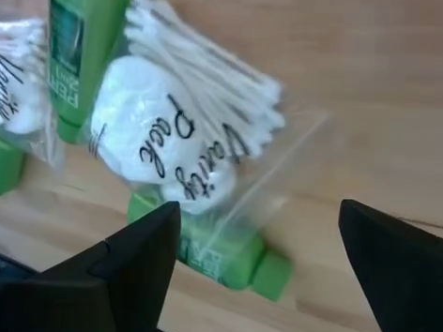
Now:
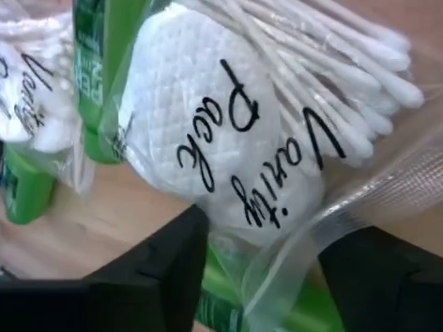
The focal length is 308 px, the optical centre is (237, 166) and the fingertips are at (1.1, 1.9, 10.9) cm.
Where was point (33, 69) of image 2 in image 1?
[5, 66]
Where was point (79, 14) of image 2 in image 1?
[57, 42]
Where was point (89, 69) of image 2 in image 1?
[67, 82]
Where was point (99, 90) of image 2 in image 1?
[75, 97]
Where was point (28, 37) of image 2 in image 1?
out of view
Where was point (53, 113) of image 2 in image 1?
[25, 101]
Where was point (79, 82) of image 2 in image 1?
[55, 87]
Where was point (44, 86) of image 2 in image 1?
[16, 80]
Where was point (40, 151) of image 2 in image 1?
[14, 132]
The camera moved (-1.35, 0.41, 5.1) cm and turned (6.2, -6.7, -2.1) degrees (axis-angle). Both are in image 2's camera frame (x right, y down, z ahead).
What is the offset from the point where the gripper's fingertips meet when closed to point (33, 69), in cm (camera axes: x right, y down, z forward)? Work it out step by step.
Match in image 1: (5, 66)
Lens distortion: small
Corrected for the turn = (5, 66) rotated by (-6.2, 6.7, 2.1) degrees = (65, 101)
Shift in x = 65 - 33 = 32 px
Pixels from centre = 65 - 237 = -172 px
Depth = (focal length * move right - pixels from centre * move ahead) / shift = (308 * (-1.35) - (-172) * 5.1) / 32 = (-415.8 - (-877.2)) / 32 = 461.4 / 32 = 14.4 cm
Right of the camera: about -9.7 cm
Down from the camera: about -4.6 cm
From the fingertips = (right, down, depth) - fingertips = (-9.7, -4.6, 14.4) - (1.1, 1.9, 10.9) = (-10.8, -6.5, 3.5) cm
Between the fingers? no
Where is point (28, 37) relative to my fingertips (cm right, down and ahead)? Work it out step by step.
Match in image 1: out of view, so can't triangulate
Depth by eye: about 15.0 cm
Right of the camera: about -10.3 cm
Down from the camera: about -6.4 cm
From the fingertips = (right, down, depth) - fingertips = (-10.3, -6.4, 15.0) - (1.1, 1.9, 10.9) = (-11.4, -8.3, 4.1) cm
Between the fingers? no
